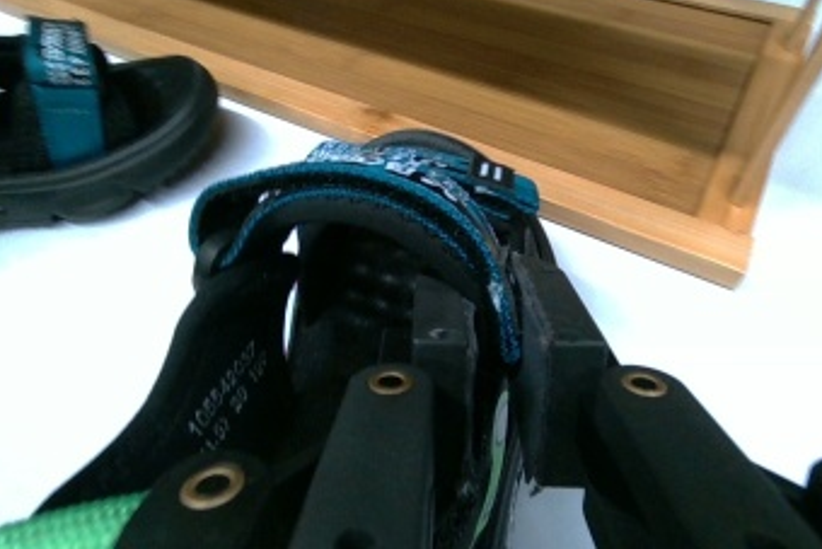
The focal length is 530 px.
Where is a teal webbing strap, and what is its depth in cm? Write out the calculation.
Pixel: (56, 47)
Opposite edges: (49, 21), (83, 157)
Apparent span = √((83 - 49)² + (157 - 21)²) = 140 px
Actual span ≈ 5.4 cm
Depth = focal length · actual span / apparent span = 530 · 5.4 / 140 = 20.4 cm
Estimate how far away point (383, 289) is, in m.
0.12
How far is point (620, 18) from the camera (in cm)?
31.1
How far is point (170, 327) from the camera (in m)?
0.18
